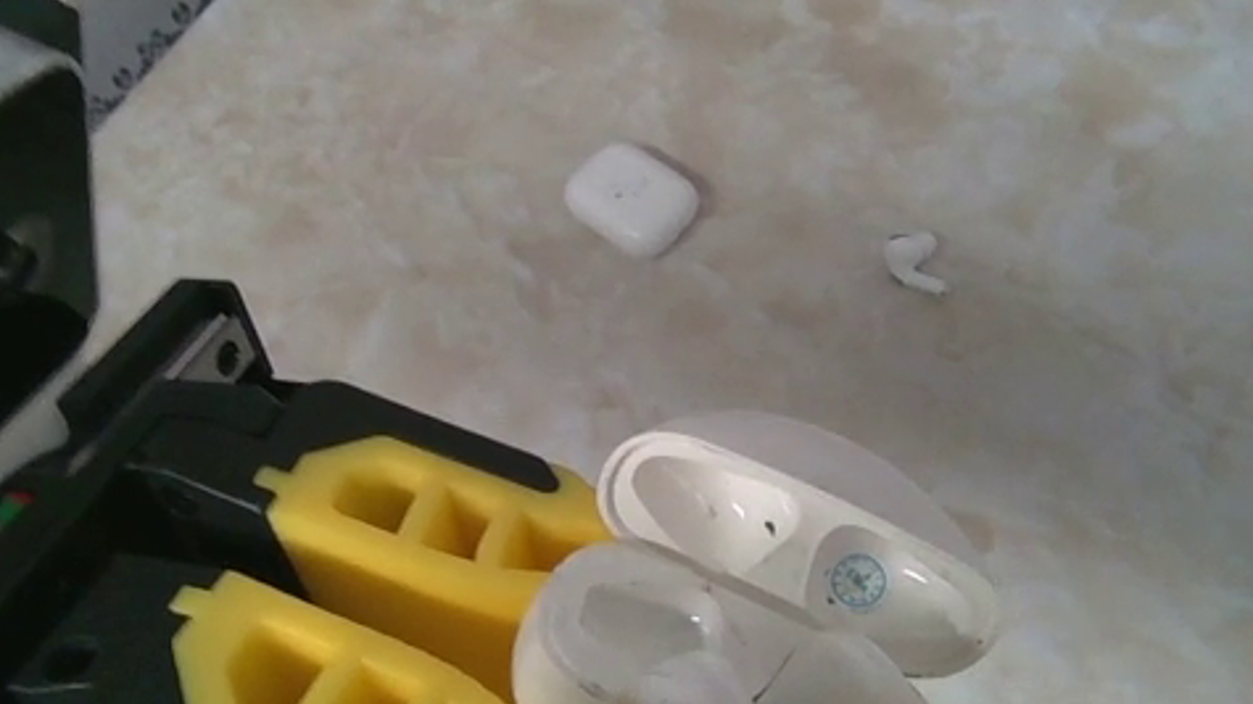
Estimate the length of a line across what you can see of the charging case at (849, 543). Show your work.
True size ~ 4.7 cm
Endpoints: (632, 439), (996, 614)
Apparent size = sqrt((996 - 632)**2 + (614 - 439)**2) = 404 px
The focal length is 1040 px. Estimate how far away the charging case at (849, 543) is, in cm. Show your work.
Depth = focal length * true size / apparent size = 1040 * 4.7 / 404 = 12.1 cm
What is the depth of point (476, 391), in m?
0.473
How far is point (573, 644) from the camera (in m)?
0.106
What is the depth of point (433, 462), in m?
0.140
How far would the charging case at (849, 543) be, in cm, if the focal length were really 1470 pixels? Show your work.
Depth = focal length * true size / apparent size = 1470 * 4.7 / 404 = 17.1 cm
